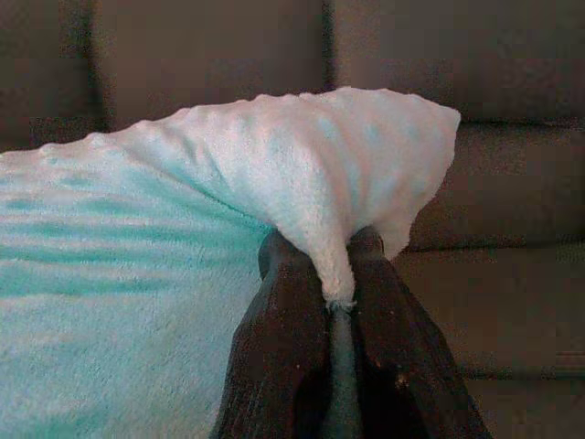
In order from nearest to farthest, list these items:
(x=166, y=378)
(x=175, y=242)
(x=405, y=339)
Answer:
(x=405, y=339)
(x=166, y=378)
(x=175, y=242)

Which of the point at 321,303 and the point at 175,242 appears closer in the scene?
the point at 321,303

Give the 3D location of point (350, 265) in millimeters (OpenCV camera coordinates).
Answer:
(12, 10, 75)

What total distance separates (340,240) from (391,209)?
0.136 ft

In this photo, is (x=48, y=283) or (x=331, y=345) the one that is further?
(x=48, y=283)

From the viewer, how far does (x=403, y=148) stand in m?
0.122

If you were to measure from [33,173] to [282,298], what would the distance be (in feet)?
0.419

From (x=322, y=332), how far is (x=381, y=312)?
1.2 cm

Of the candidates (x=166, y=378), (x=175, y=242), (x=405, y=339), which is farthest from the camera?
(x=175, y=242)

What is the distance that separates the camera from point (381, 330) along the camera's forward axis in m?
0.063

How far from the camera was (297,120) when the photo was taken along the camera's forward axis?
10.3 cm

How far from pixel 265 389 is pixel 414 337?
2.6 cm

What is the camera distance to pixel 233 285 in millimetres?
106

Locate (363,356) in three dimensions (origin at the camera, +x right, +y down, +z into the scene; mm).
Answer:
(12, 24, 62)

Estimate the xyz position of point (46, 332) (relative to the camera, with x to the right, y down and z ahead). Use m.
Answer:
(-0.059, 0.028, 0.089)

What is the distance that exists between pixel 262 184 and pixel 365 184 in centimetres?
2.9

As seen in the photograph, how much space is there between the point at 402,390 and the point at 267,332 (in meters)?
0.023

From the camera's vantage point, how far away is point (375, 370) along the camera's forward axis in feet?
0.195

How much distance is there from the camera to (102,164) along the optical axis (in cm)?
13.1

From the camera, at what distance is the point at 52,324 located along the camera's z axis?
0.091 m

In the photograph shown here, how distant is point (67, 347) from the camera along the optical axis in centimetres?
8.6

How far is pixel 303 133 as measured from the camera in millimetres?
95

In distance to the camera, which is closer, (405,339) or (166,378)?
(405,339)
